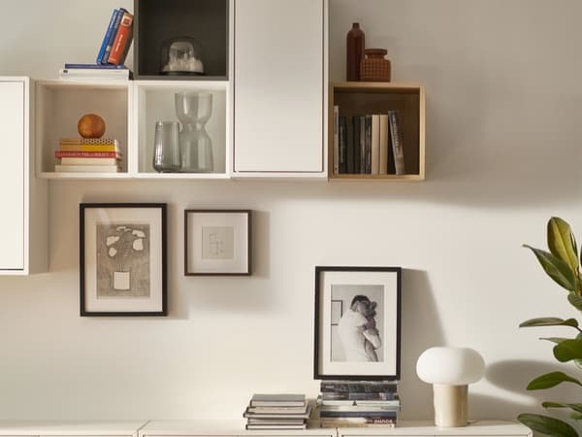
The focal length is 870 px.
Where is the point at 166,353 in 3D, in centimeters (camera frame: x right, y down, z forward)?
(-48, 52, 337)

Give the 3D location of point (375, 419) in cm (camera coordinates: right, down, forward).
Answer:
(30, 72, 313)

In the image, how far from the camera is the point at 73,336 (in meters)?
3.37

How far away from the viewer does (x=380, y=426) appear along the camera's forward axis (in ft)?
10.2

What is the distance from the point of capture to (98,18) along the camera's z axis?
3.38 metres

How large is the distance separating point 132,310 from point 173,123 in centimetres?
74

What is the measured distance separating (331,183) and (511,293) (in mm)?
818

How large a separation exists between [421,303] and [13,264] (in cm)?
152

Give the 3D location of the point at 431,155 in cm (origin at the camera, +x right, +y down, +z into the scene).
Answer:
(54, -24, 336)

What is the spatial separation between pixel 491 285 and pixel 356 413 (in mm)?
732

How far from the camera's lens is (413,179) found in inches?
124

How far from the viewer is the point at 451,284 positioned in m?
3.36

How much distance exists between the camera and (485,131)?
337cm

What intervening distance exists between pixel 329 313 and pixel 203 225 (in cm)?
59

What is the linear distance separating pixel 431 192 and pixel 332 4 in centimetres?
82

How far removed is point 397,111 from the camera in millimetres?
3240

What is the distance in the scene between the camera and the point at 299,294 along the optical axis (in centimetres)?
336

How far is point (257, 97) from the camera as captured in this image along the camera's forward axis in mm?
3062
